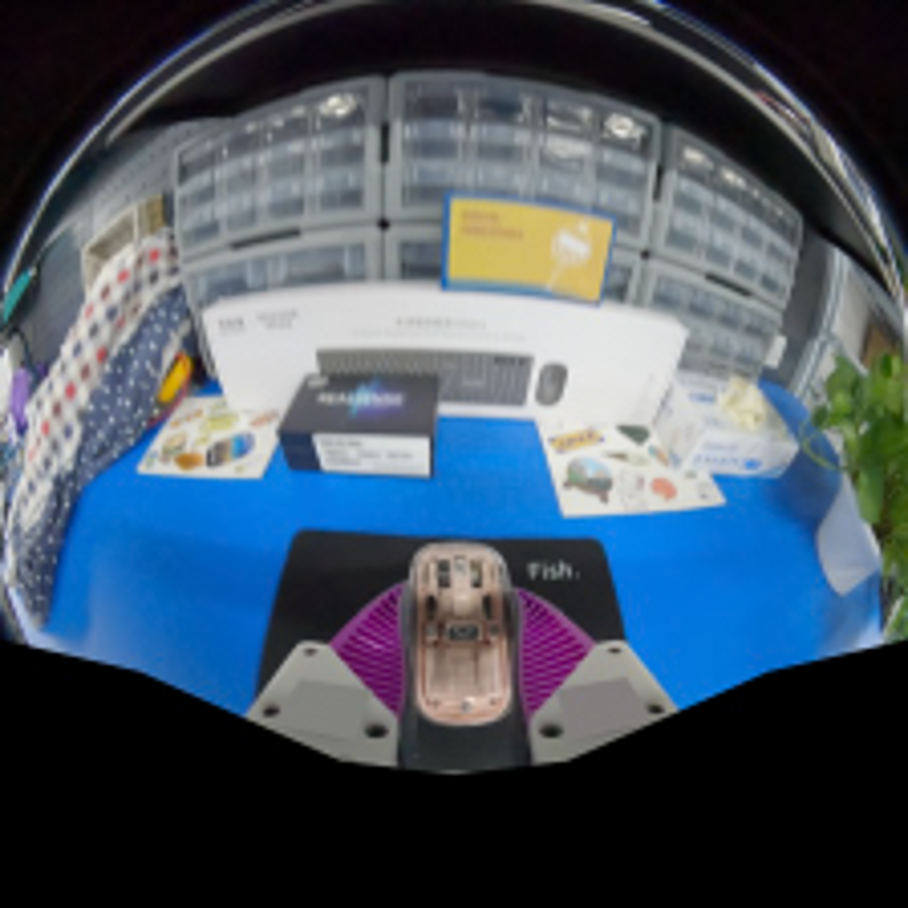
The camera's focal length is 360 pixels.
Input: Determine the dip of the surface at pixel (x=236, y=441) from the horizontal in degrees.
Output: 1
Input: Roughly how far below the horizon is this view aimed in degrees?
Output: 44
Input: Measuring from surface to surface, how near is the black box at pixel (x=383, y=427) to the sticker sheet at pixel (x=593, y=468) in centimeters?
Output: 11.3
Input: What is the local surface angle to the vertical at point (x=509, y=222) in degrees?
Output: 2
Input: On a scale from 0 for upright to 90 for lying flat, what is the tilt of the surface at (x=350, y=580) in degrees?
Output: 89
